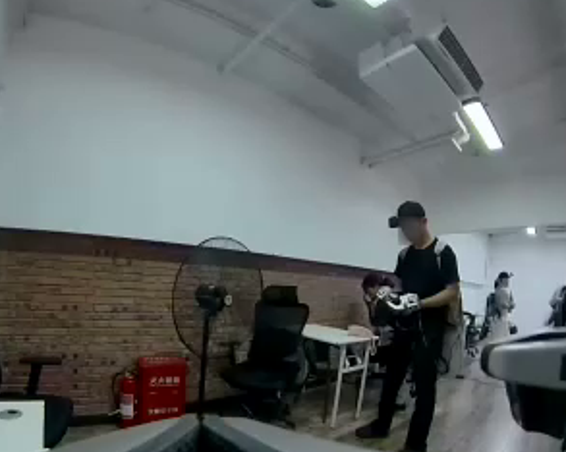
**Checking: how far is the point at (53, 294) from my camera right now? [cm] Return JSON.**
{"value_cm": 145.1}

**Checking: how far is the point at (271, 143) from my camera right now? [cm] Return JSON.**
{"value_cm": 278.1}

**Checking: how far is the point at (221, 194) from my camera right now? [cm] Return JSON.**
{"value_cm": 230.0}

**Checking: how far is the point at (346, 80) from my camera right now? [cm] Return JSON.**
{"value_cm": 295.2}

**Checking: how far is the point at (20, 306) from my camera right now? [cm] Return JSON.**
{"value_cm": 128.7}

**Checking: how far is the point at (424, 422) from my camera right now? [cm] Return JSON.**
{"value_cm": 162.3}

